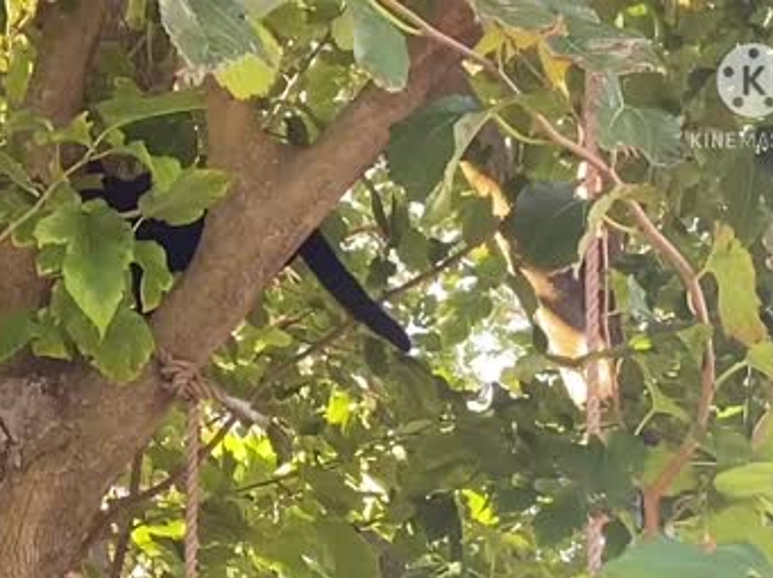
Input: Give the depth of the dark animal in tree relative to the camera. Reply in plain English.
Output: I'd estimate 4.21 m.
